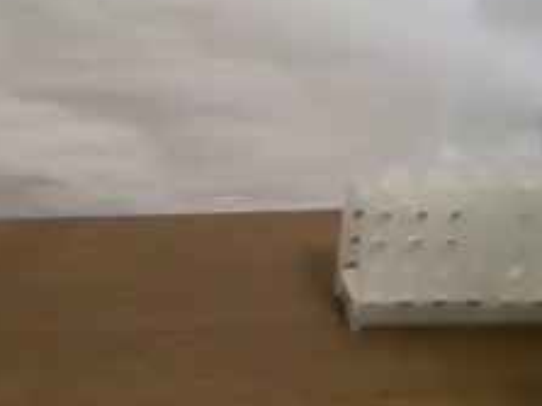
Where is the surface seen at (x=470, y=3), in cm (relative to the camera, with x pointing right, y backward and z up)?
(14.9, -64.7, 15.4)

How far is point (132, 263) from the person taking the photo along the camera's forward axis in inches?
22.95

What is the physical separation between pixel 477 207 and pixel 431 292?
0.202 feet

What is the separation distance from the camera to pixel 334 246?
631 millimetres

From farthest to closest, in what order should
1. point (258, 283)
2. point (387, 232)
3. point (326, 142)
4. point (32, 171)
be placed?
point (326, 142)
point (32, 171)
point (258, 283)
point (387, 232)

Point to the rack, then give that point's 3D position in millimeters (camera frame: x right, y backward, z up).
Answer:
(494, 249), at (133, -517, -28)

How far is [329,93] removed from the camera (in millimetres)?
651

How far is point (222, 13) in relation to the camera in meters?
0.606

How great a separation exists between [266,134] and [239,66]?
0.062m

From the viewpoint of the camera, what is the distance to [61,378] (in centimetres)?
45.2

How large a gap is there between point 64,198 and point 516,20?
386 mm

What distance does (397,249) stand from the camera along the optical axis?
0.507 meters

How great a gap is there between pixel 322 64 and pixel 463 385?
10.84 inches

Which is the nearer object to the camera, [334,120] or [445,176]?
[445,176]

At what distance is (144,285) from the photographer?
55.8 cm

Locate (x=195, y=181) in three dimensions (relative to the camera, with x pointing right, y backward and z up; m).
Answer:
(-0.065, -0.660, 0.018)

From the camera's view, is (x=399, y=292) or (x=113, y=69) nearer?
(x=399, y=292)

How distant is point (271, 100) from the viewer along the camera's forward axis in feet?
2.112
